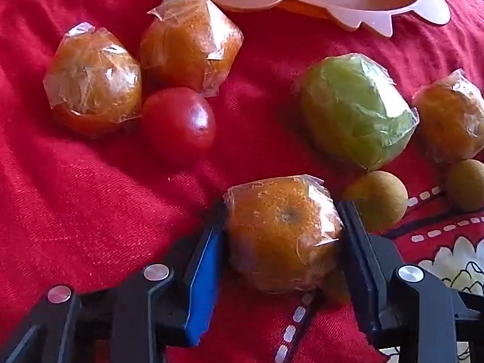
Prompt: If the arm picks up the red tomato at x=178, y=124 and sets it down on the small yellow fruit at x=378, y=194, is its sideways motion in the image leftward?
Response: No.

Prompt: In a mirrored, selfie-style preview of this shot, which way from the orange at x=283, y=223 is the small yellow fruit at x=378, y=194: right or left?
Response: Left.

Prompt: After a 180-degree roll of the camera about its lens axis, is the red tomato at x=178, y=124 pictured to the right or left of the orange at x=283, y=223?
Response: Right.

